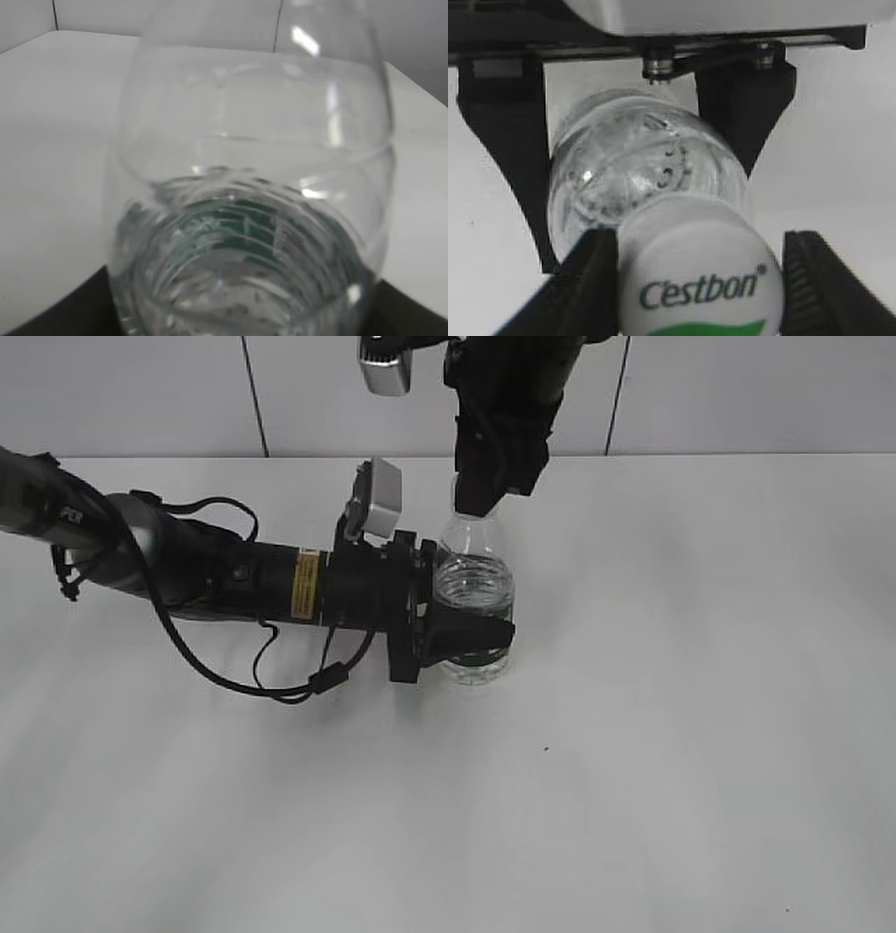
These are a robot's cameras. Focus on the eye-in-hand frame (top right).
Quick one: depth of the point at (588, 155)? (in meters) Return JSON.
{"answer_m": 0.168}
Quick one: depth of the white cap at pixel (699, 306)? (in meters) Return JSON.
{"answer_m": 0.110}
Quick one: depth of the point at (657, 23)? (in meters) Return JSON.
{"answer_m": 0.112}
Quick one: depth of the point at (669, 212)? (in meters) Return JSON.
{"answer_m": 0.117}
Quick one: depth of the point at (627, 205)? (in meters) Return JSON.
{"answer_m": 0.155}
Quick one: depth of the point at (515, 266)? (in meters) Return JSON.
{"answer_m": 0.295}
